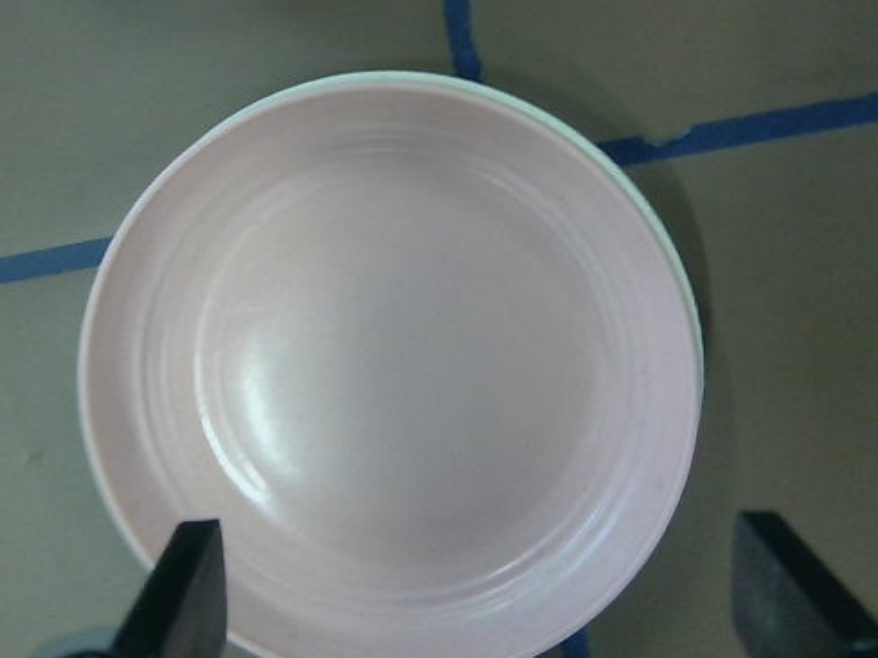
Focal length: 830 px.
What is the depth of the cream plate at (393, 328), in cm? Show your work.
Physical size: about 20.5 cm
Edge pixels: (80, 368), (700, 368)
Size in pixels = 700 - 80 = 620 px
Depth = focal length * physical size / size in pixels = 830 * 20.5 / 620 = 27.4 cm
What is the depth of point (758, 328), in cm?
29.4
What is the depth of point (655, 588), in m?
0.31
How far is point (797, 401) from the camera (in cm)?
29.7
